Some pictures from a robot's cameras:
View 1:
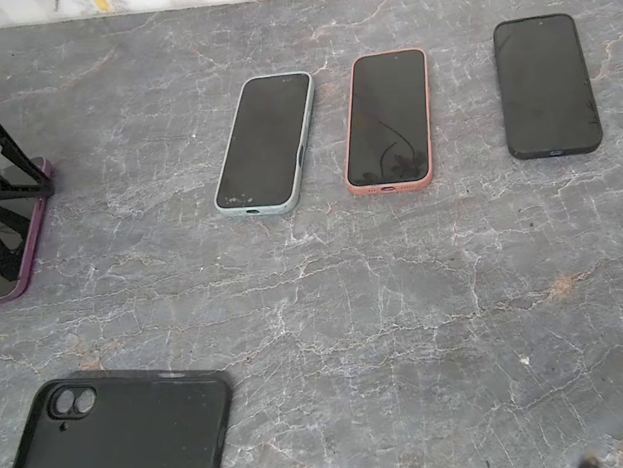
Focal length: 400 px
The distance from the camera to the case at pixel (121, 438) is 310 mm.
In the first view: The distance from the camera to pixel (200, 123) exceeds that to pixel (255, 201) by 85 mm.
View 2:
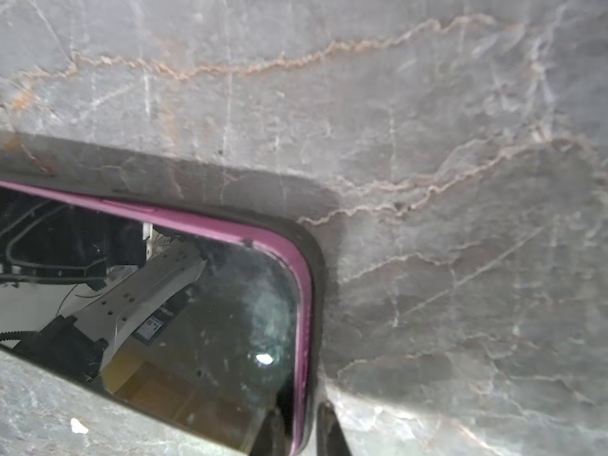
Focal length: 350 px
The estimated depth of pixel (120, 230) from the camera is 95 mm.
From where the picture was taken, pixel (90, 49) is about 96 mm away.
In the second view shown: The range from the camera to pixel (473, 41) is 69 mm.
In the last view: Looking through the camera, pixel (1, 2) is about 100 mm away.
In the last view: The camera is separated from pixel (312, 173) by 87 mm.
